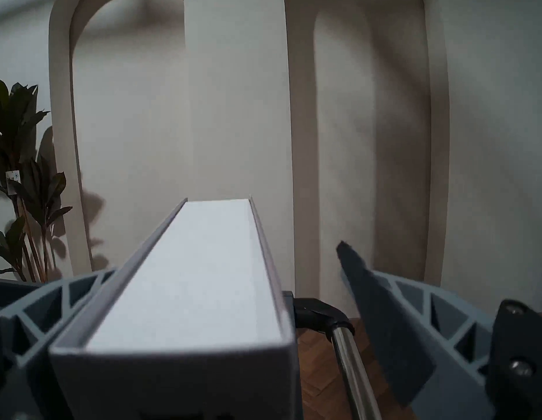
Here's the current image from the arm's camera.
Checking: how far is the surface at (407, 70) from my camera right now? About 1.46 m
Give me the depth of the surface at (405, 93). About 1.49 m
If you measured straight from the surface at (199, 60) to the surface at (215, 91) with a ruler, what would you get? About 0.17 m
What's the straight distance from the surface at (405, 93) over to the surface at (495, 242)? About 0.94 m
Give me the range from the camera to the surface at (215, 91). About 1.30 m
